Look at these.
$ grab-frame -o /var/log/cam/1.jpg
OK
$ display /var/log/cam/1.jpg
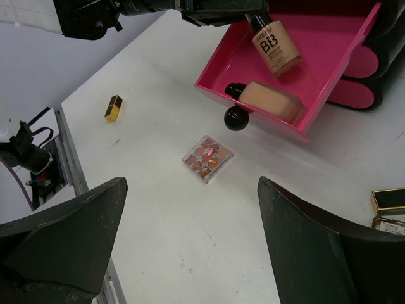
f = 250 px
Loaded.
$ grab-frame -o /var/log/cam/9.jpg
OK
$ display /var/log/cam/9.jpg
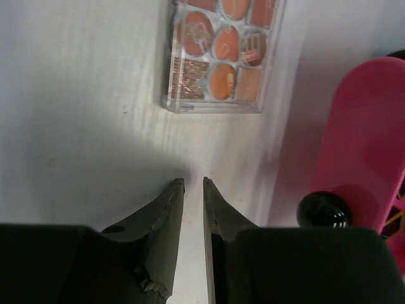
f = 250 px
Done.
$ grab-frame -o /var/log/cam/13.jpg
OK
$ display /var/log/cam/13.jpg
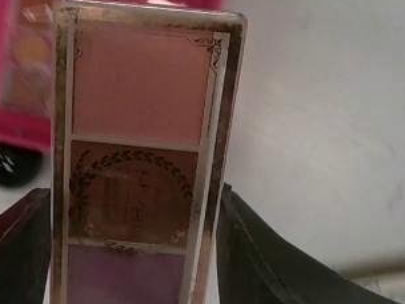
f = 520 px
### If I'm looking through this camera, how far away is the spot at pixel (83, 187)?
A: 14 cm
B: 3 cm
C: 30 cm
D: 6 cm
A

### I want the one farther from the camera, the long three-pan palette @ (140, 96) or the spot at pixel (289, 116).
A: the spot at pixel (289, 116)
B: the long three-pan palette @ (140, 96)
A

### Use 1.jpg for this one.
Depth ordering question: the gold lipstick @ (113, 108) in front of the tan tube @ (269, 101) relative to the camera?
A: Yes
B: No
B

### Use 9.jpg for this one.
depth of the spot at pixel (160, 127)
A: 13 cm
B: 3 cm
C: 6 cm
A

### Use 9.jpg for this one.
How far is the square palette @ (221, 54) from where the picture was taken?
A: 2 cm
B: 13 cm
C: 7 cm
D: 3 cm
B

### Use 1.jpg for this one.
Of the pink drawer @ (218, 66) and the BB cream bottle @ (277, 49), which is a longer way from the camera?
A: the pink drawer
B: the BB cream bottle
A

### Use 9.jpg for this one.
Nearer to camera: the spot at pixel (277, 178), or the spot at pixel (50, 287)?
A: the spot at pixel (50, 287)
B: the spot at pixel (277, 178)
A

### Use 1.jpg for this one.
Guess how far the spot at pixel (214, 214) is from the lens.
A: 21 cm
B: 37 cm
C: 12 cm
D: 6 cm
B

